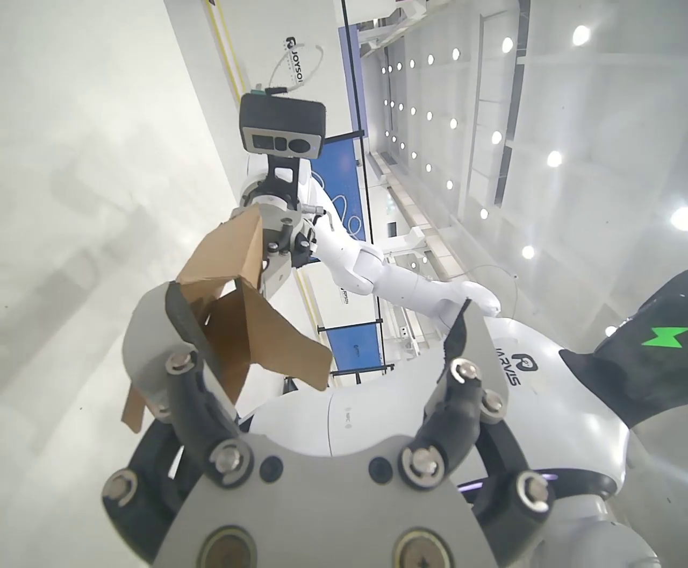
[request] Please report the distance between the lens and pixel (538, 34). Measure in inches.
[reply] 127.4 inches
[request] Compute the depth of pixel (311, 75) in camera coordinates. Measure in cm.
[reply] 236.7 centimeters
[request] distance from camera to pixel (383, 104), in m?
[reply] 6.738 meters
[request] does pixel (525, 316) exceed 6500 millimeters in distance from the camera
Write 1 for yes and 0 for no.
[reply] 0
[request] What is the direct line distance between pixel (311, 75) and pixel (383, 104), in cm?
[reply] 551.3 centimeters
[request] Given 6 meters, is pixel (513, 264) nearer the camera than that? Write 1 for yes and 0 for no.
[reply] 1
